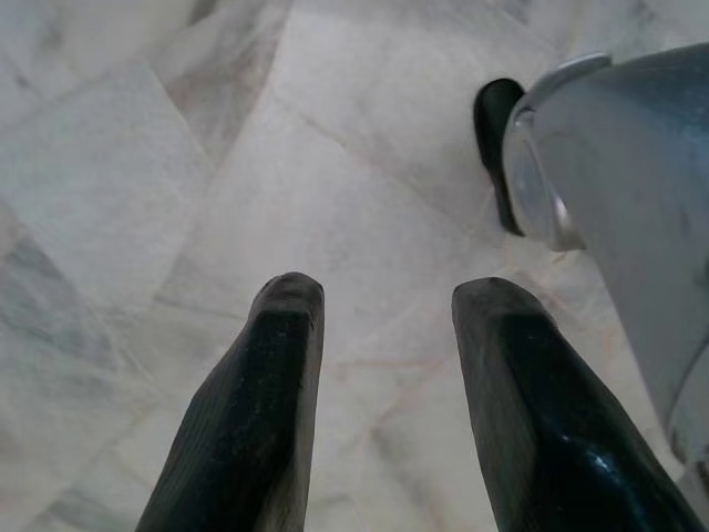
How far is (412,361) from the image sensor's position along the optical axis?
0.658 metres

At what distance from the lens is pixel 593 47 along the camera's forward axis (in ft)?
1.763

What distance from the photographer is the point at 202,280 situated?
64.8cm

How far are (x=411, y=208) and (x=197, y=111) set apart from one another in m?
0.309

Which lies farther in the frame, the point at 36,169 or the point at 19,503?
the point at 19,503

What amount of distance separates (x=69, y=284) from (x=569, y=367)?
75.6 cm

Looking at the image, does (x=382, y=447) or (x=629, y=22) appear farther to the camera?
(x=382, y=447)

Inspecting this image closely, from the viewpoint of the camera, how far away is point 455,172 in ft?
1.918

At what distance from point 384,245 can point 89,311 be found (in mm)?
457

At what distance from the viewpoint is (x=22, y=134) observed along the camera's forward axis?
609 mm

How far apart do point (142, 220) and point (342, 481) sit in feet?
1.670

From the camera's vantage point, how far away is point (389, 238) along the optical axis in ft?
2.013

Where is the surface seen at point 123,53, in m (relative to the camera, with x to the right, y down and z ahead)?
(-0.302, -0.272, 0.572)

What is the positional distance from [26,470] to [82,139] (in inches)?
24.17

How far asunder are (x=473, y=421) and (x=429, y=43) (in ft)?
1.815

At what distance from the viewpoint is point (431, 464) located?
70.4 centimetres

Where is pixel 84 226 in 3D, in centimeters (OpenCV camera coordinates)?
(-39.1, -5.6, 63.8)

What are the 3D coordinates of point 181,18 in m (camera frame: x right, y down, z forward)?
(-0.222, -0.309, 0.557)

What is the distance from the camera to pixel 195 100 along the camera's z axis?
1.913ft

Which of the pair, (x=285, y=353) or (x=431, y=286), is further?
(x=431, y=286)

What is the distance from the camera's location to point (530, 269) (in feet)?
2.006

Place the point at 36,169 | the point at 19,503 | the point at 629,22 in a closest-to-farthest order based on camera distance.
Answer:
1. the point at 629,22
2. the point at 36,169
3. the point at 19,503

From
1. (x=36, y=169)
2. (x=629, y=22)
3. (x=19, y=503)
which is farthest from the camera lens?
(x=19, y=503)
